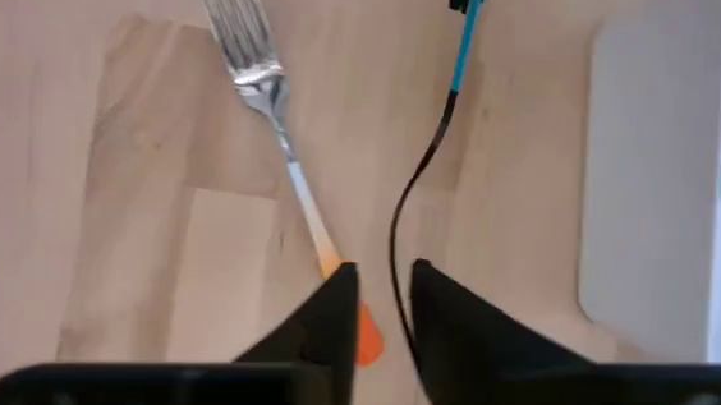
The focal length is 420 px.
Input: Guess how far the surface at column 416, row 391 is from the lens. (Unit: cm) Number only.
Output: 22.0
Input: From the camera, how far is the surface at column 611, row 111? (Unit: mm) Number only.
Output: 213
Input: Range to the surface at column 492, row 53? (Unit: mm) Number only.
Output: 225
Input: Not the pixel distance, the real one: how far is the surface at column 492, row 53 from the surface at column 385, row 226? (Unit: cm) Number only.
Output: 11.0
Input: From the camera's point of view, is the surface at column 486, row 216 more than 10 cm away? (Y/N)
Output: Y
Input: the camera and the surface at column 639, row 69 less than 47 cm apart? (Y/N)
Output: Y
